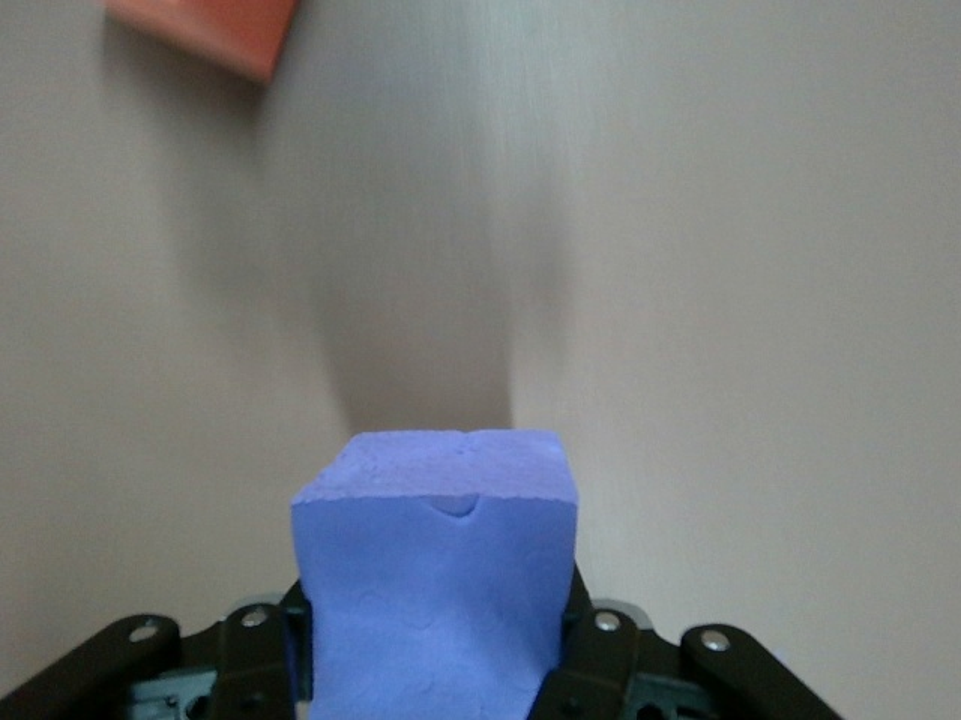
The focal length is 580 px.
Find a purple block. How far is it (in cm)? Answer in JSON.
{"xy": [436, 533], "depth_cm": 11.4}
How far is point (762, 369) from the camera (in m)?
0.223
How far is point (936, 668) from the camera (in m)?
0.243
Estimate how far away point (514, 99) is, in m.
0.208
